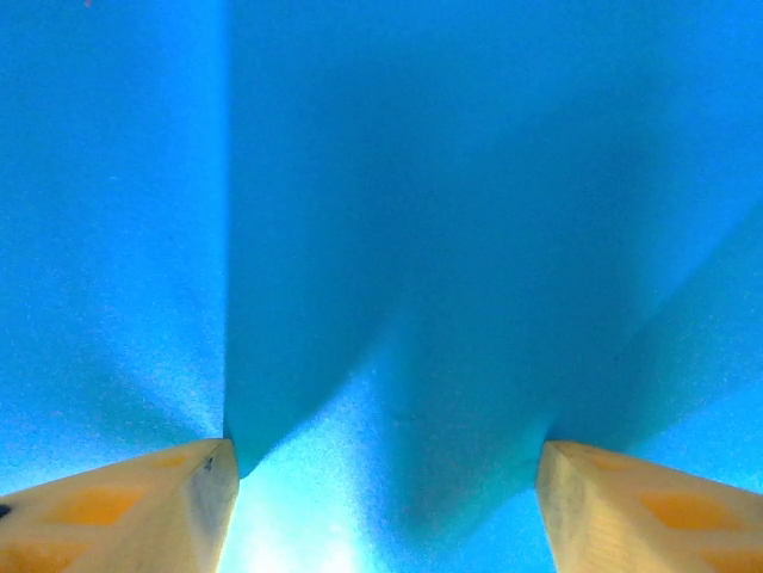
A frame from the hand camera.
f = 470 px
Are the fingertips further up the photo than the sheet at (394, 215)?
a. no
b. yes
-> a
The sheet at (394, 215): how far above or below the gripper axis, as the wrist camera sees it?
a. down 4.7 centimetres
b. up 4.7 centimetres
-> b
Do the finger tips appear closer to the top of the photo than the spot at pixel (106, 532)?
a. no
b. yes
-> b
